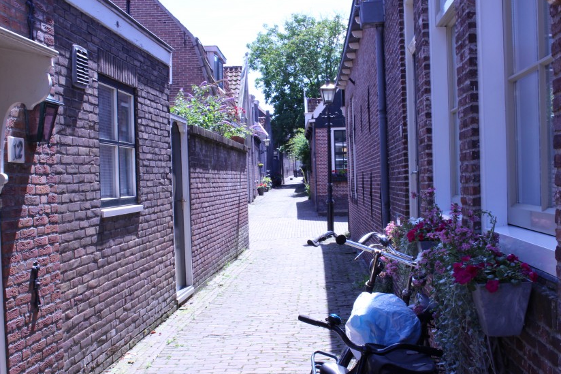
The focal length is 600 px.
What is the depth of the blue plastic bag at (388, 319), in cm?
315.8
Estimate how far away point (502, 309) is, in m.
2.734
